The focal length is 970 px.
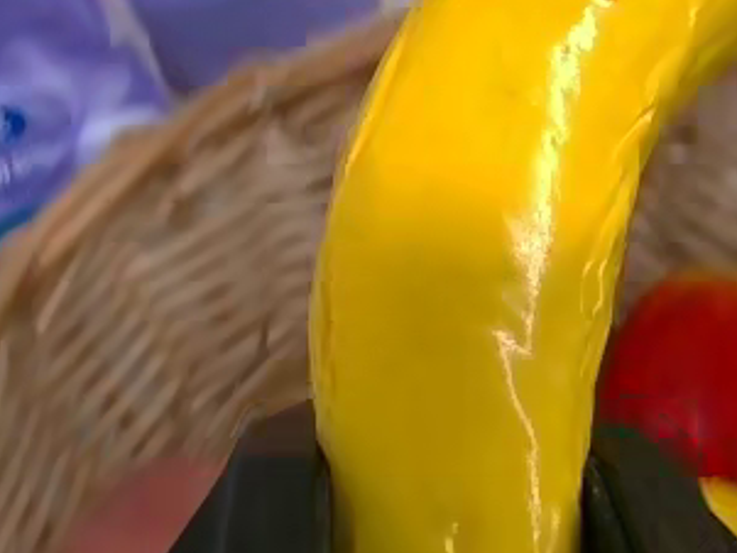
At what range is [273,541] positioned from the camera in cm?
6.7

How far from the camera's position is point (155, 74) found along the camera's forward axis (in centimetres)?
32.4

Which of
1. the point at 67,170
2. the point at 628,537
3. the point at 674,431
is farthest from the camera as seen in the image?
the point at 67,170

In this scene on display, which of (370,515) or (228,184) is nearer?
(370,515)

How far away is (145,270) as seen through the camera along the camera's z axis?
0.667 ft

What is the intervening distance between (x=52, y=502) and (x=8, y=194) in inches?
5.93

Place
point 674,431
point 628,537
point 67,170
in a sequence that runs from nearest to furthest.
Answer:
point 628,537
point 674,431
point 67,170

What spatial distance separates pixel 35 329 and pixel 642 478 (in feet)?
0.46

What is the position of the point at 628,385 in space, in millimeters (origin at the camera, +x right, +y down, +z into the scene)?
(52, 22, 195)

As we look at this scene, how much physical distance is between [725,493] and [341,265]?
0.339 feet

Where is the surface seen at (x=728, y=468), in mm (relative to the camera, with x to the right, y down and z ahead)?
(65, 35, 174)

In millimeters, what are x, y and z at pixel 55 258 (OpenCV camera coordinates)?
(-61, -3, 187)

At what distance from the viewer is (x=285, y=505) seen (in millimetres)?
71

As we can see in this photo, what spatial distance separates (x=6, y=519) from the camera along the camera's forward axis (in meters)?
0.18

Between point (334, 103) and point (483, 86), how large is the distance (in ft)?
0.41

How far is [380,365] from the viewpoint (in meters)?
0.08

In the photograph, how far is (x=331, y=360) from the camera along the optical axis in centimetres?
8.0

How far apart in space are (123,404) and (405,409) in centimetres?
14.7

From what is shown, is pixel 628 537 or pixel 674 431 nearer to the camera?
pixel 628 537

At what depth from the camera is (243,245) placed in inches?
8.56

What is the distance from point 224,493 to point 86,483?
13.5cm

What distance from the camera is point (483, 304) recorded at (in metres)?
0.08

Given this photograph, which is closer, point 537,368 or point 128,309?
point 537,368
